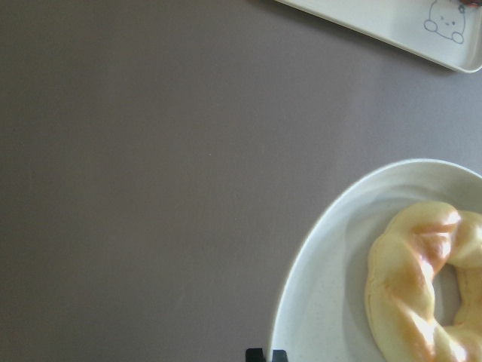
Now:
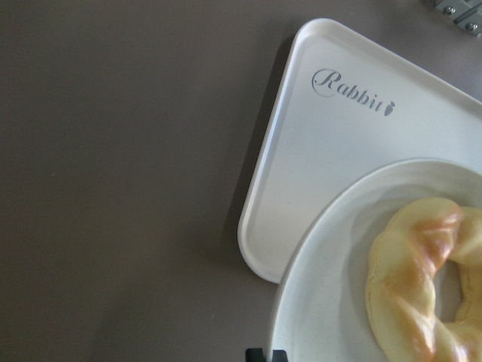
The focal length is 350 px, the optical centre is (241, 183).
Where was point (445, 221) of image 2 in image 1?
moved
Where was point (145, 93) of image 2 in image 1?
out of view
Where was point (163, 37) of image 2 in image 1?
out of view
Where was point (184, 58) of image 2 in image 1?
out of view
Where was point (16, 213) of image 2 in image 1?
out of view
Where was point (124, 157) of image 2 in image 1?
out of view
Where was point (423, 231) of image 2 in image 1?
moved
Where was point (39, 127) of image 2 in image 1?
out of view
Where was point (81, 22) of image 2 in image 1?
out of view
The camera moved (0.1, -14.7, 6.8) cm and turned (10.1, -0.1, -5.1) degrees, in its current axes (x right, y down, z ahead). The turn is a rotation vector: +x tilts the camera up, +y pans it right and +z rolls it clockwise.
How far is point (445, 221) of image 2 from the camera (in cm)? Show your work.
Match in image 1: it moved, so can't triangulate
Estimated depth ≈ 18.1 cm
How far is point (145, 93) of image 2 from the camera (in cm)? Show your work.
Match in image 1: out of view, so can't triangulate
Estimated depth ≈ 27.2 cm
